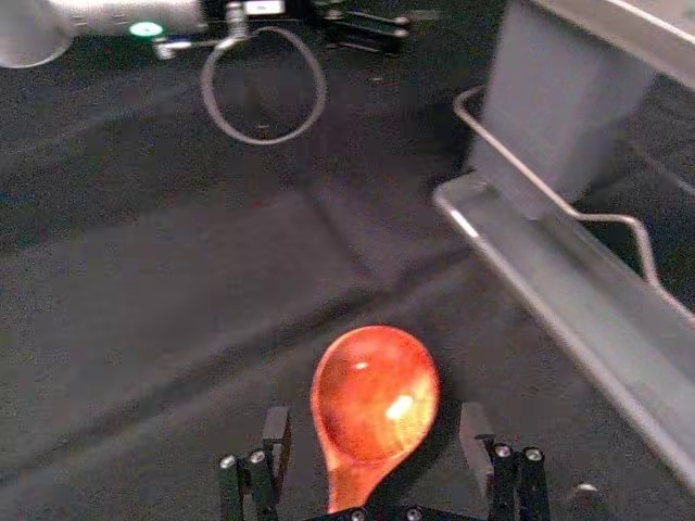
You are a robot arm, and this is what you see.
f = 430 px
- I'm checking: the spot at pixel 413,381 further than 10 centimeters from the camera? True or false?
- True.
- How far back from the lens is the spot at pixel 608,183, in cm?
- About 32.2 centimeters from the camera.
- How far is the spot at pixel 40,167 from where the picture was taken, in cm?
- The depth is 35.3 centimeters.
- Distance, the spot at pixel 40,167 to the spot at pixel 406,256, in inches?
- Approximately 12.3 inches.
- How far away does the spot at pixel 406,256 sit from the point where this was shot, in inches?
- I'd estimate 11.4 inches.
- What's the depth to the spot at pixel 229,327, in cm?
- Maybe 26.4 centimeters.
